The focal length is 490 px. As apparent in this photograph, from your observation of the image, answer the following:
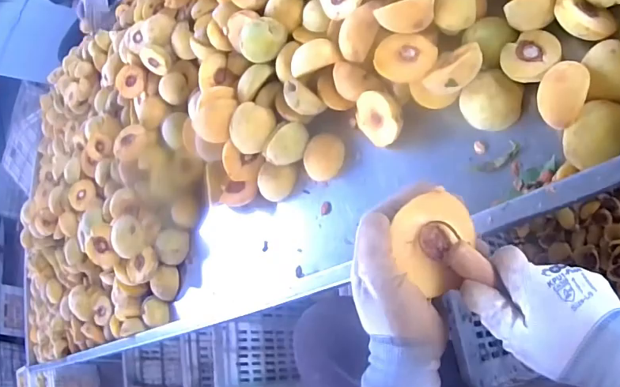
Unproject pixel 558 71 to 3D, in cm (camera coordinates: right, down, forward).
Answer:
(22.1, -11.3, 38.9)

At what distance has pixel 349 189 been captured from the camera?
0.604m

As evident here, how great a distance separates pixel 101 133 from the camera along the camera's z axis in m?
1.047

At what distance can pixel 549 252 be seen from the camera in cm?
74.1

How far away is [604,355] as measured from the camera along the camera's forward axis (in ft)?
0.845

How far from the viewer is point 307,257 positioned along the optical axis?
62.7 cm

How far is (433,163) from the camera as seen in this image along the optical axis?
52.6 centimetres

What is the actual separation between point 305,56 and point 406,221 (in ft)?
1.022

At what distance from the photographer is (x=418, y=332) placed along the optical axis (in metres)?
0.330

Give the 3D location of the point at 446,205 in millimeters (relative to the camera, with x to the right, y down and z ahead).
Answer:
(103, 9, 355)

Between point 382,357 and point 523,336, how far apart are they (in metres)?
0.102

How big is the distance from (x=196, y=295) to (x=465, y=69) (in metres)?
0.588

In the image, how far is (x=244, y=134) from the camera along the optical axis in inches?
25.44

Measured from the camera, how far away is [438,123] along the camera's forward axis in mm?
532

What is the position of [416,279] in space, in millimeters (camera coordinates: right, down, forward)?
(77, 64, 349)

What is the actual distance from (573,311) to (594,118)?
0.634 feet
